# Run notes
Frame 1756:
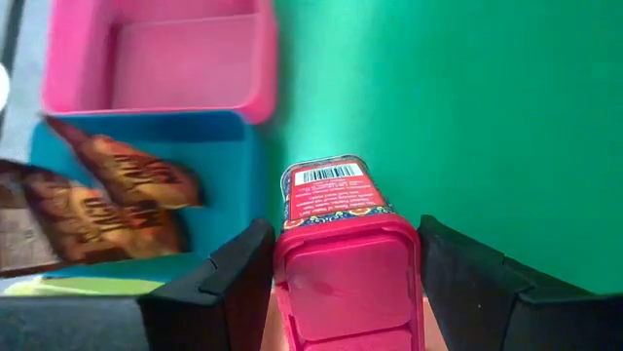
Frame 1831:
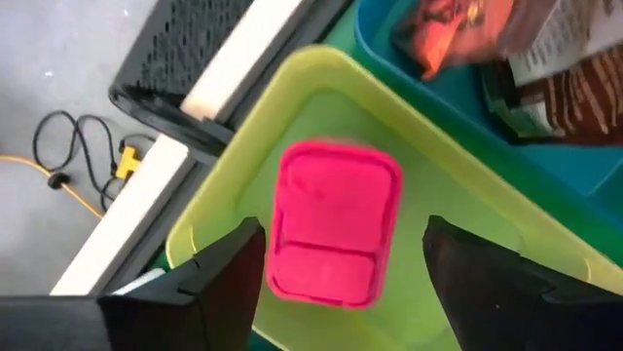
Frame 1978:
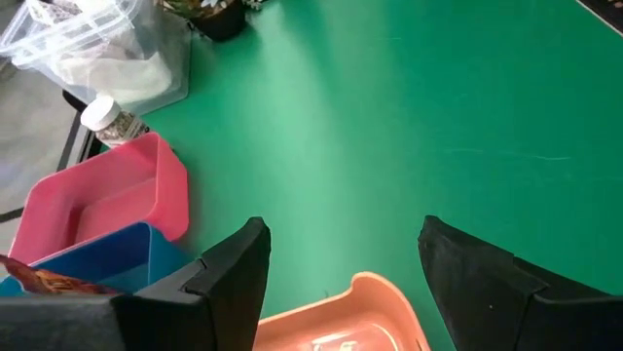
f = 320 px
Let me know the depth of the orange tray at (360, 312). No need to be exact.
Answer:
About 10 inches.
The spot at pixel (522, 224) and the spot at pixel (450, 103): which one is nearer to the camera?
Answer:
The spot at pixel (522, 224) sits closer.
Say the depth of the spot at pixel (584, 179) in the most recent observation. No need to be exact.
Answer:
It's about 11 inches away.
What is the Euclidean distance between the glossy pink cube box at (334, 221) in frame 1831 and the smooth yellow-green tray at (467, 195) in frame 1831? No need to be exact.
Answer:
About 5 inches.
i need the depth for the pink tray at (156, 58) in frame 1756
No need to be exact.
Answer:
About 13 inches.
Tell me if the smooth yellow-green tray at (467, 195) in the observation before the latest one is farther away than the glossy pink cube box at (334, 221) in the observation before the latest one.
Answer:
yes
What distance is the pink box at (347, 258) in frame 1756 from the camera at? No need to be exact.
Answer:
4 inches or so.
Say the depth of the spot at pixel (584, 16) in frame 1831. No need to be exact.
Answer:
That's 4 inches.
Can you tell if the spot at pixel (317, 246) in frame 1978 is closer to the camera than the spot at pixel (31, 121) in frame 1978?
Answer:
yes
